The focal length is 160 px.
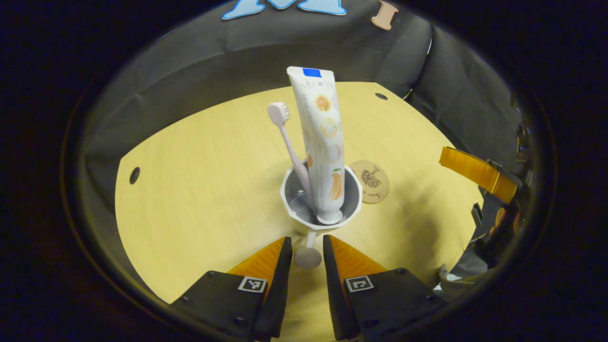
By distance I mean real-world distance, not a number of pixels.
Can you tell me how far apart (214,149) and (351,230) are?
1.024 feet

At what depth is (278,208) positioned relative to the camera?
9.07 inches

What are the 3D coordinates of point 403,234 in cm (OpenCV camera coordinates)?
(18.1, 12.5, 21.7)

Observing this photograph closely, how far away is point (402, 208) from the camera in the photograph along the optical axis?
24.5 centimetres

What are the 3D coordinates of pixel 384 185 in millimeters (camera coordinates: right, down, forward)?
(155, 22, 265)

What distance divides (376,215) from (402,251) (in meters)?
0.098

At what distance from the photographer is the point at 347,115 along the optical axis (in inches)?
14.32

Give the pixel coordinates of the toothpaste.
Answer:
(321, 142)

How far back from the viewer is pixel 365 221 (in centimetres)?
22.9

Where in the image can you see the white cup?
[298,204]

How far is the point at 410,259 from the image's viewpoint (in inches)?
7.52

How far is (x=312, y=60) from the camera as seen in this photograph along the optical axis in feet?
1.285

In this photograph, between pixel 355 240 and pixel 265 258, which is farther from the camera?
pixel 355 240

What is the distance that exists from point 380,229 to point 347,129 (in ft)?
0.834

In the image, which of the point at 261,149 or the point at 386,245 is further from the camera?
the point at 261,149

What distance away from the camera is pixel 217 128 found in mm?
303

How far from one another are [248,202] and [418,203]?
0.335 metres

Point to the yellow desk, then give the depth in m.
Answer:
(199, 190), 0.227 m

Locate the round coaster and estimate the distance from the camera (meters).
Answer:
[370, 181], 0.265 meters

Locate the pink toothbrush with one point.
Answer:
[289, 142]

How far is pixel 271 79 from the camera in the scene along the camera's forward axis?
16.20 inches

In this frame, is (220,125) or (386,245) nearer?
(386,245)
